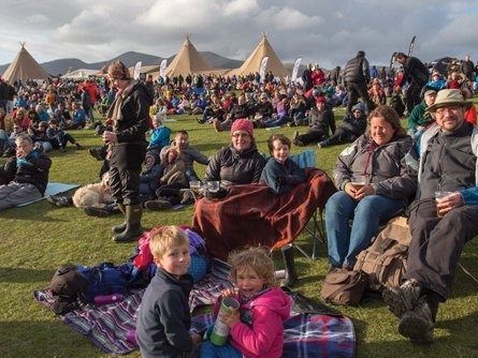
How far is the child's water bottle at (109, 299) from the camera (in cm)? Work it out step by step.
Edge pixels: (93, 301), (124, 297)
Actual size ≈ 31.3 cm
Apparent size = sqrt((124 - 93)^2 + (301 - 297)^2) = 31 px
Focal length ≈ 460 px
Distance = focal length * actual size / apparent size = 460 * 31.3 / 31 = 464.5 cm
